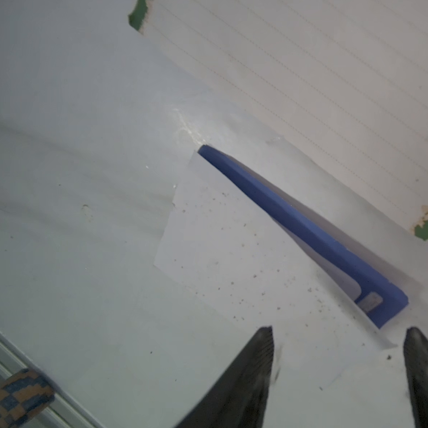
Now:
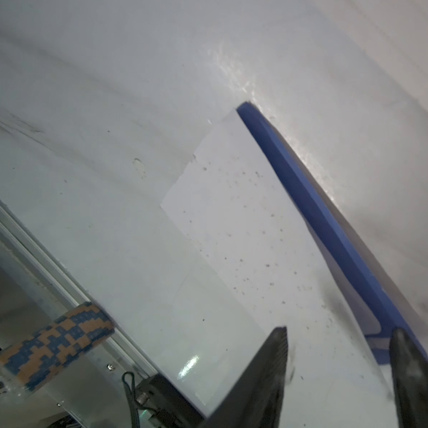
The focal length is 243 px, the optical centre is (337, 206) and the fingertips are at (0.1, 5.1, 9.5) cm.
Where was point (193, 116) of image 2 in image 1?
[135, 164]
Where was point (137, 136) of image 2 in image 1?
[86, 185]
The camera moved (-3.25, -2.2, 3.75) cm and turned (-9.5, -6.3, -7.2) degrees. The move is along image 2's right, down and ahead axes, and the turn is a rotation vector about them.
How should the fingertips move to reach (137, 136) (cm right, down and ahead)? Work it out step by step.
Match in image 1: (86, 185)
Lens distortion: small, but non-square pixels can throw off triangulation
Depth ≈ 12.1 cm
Right of the camera ≈ -10.0 cm
Down from the camera ≈ -3.2 cm
Offset = (right, down, depth) - fingertips = (-10.0, -3.2, 12.1) - (0.1, 5.1, 9.5) = (-10.1, -8.3, 2.6) cm
Would closing now pinch that exact spot? no
